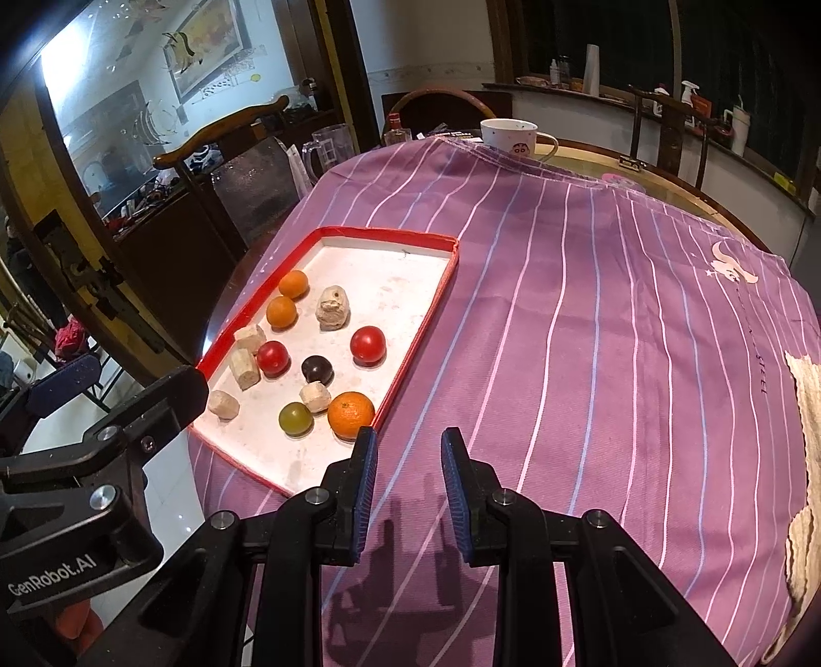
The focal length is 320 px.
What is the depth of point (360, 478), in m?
0.09
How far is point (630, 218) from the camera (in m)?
0.37
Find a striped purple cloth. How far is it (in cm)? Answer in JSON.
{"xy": [594, 359], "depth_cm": 24.5}
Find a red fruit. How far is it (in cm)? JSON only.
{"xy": [369, 346], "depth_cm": 26.3}
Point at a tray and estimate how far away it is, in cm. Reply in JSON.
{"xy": [394, 274], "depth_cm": 34.9}
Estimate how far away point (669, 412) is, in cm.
19.9
